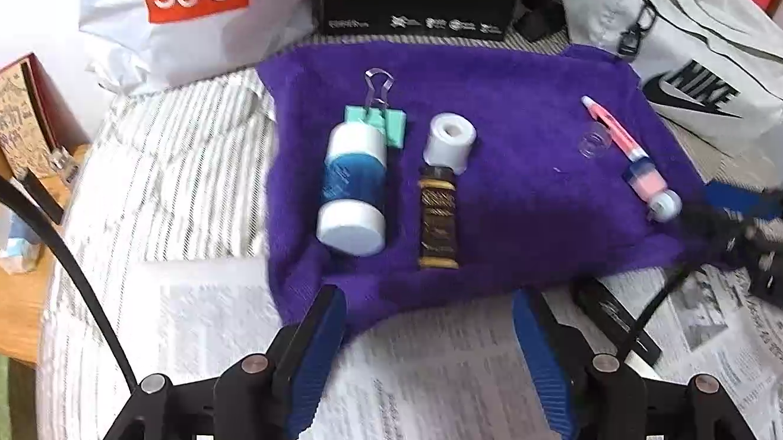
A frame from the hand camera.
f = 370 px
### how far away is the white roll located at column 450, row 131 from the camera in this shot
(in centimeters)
24.7 centimeters

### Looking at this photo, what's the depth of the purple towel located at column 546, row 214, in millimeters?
250 millimeters

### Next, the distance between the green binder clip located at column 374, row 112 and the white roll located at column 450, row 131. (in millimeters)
56 millimeters

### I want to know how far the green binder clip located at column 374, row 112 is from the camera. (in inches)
9.9 inches

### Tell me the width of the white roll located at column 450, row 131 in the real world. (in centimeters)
2.8 centimeters

